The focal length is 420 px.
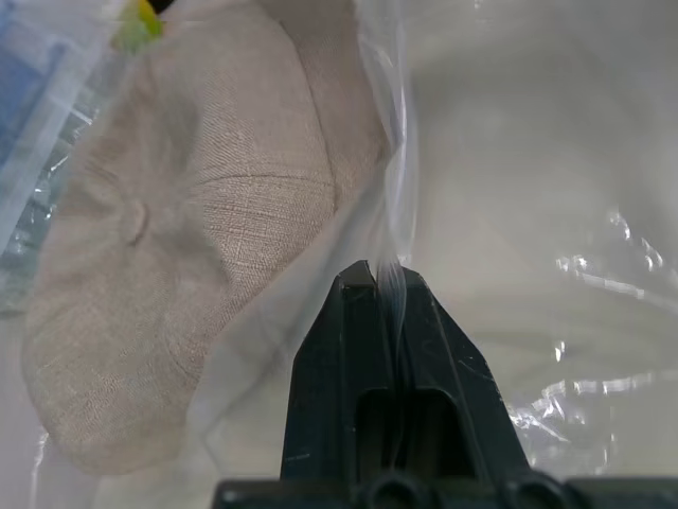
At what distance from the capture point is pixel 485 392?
0.062 metres

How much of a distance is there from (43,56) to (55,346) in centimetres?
33.0

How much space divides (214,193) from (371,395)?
0.099 metres

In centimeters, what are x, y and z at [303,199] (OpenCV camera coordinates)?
(-1.1, -1.8, 14.0)

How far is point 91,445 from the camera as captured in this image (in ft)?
0.531

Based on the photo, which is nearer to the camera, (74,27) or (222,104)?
(222,104)

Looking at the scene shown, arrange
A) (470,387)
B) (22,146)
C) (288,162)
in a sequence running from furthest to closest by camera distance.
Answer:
(22,146) > (288,162) > (470,387)

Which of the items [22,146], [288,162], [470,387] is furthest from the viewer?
[22,146]

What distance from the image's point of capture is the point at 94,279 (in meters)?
0.189

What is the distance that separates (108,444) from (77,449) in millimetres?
13

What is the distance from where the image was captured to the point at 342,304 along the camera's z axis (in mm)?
76

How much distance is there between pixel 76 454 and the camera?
0.539 feet

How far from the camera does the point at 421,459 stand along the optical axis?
6.4 cm

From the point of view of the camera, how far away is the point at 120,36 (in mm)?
404

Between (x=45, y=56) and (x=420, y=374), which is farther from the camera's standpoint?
(x=45, y=56)

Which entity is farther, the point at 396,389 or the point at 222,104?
the point at 222,104

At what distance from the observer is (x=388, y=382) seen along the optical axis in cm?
6.2

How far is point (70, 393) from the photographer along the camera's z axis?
163 millimetres

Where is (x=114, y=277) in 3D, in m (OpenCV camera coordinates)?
(-0.098, 0.010, 0.183)

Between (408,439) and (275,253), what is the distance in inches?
3.22

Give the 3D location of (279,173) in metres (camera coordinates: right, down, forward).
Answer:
(-0.019, -0.027, 0.139)

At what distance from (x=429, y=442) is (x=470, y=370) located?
0.013 metres

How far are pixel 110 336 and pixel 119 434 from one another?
38mm
